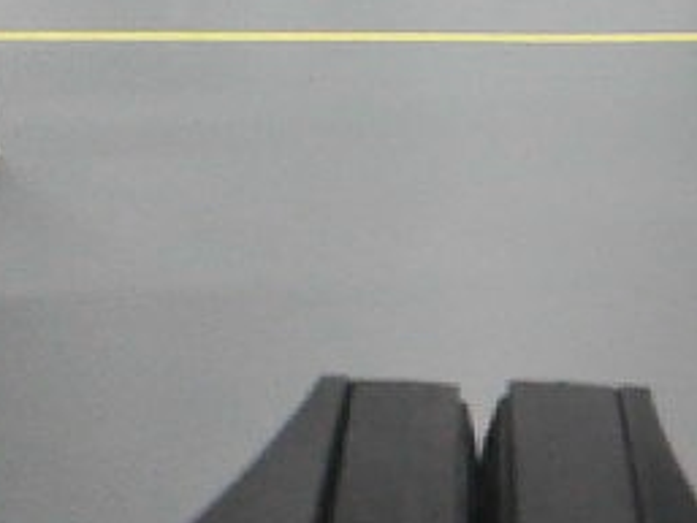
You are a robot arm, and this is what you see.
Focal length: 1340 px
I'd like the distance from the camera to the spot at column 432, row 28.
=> 3.22 metres
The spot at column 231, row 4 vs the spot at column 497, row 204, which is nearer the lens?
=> the spot at column 497, row 204
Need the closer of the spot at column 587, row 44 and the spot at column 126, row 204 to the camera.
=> the spot at column 126, row 204
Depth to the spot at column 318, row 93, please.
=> 2.79 metres
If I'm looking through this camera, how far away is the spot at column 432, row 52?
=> 3.05 metres
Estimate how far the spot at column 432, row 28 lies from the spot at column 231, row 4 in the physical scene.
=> 0.51 metres
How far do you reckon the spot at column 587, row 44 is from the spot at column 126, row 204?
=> 1.33 metres
